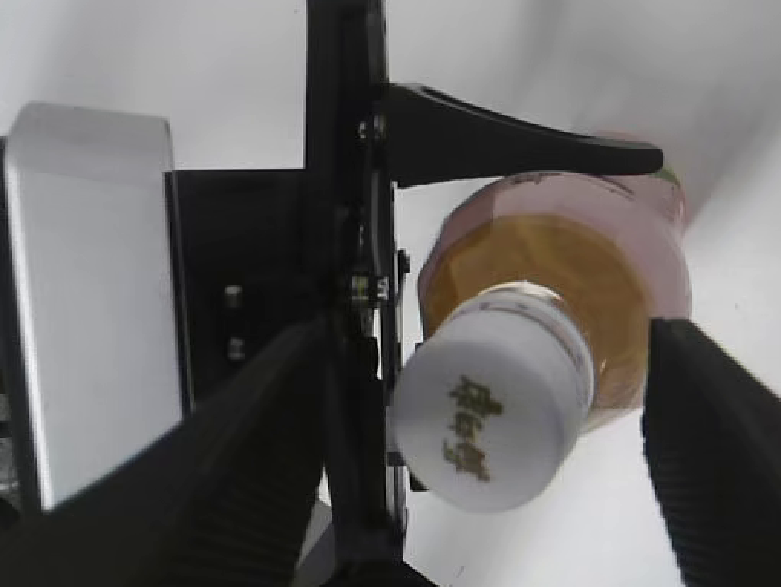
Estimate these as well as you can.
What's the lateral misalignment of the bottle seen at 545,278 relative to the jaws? Roughly 0.012 m to the right for the bottle seen at 545,278.
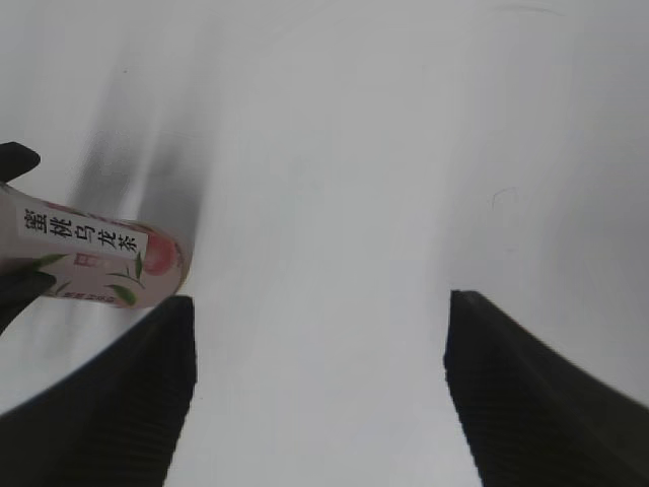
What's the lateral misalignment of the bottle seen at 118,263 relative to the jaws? Roughly 0.134 m to the left for the bottle seen at 118,263.
